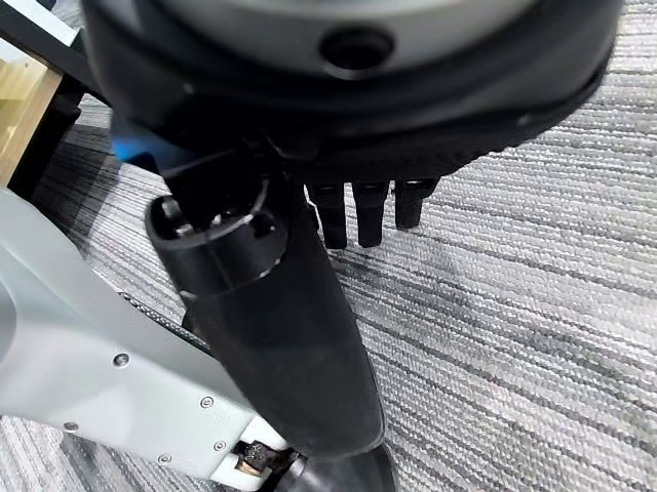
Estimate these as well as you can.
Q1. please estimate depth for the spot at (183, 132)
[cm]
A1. approx. 5.1 centimetres

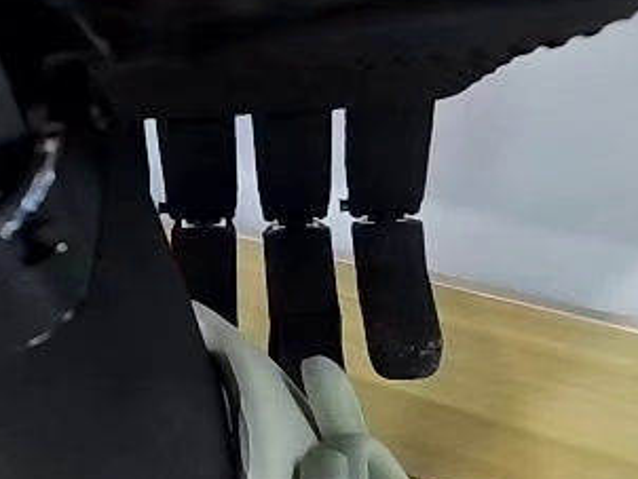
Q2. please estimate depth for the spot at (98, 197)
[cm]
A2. approx. 6.0 centimetres

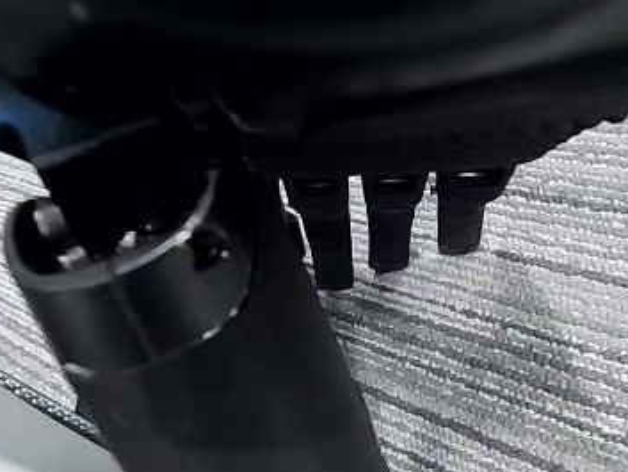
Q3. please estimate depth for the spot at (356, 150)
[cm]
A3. approx. 6.4 centimetres

